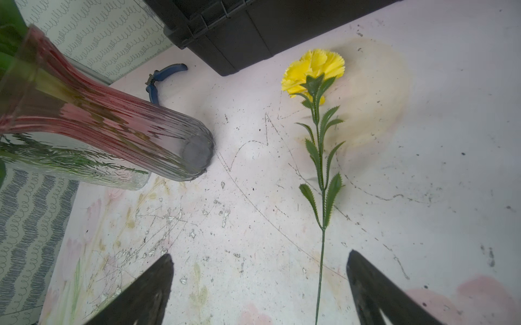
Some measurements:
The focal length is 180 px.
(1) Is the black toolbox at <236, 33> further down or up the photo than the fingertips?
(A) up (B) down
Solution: (A) up
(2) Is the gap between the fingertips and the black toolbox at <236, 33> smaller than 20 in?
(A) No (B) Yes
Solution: (B) Yes
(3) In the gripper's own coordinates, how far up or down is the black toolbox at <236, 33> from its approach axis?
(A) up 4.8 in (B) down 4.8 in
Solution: (A) up 4.8 in
